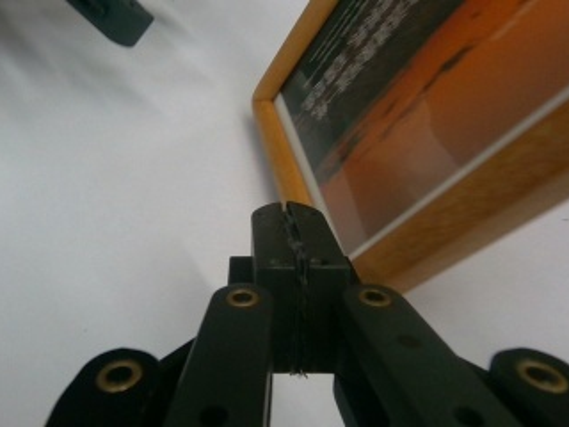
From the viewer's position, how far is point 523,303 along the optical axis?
16.5 centimetres

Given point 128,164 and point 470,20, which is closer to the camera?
point 470,20

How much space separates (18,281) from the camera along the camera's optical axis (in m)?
0.144

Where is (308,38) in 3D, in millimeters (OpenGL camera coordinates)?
(10, 77, -172)

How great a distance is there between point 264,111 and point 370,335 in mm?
144

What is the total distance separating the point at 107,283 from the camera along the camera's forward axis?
14.9cm

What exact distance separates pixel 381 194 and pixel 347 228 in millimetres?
18

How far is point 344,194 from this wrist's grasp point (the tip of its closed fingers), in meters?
0.041

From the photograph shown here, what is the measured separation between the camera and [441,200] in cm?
10.8

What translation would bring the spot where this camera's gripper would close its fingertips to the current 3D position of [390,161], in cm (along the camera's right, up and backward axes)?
(3.5, 2.4, -1.7)

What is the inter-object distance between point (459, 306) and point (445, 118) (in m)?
0.082

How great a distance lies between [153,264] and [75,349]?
0.042 meters

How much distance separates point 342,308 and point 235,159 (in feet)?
0.437

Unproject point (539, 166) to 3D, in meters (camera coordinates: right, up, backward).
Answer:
(0.058, 0.011, -0.093)

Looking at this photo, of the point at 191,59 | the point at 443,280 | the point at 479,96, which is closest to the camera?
the point at 479,96

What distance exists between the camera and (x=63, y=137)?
0.184m

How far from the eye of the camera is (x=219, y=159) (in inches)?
7.50

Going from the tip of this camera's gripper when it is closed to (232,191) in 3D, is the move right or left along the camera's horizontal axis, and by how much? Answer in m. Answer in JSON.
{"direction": "left", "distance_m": 0.024}

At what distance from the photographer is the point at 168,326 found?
5.66 inches

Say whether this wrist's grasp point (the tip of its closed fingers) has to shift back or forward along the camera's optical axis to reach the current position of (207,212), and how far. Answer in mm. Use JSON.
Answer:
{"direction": "forward", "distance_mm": 61}

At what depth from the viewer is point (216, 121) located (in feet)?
0.669

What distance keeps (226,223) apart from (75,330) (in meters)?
0.073

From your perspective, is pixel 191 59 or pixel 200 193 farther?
pixel 191 59

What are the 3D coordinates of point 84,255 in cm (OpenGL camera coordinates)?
(-8.3, -1.7, -15.4)

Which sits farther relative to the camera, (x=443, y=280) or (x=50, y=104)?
(x=50, y=104)

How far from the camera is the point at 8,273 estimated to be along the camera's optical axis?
145mm

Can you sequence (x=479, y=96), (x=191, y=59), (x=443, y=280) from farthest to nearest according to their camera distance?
(x=191, y=59) > (x=443, y=280) > (x=479, y=96)
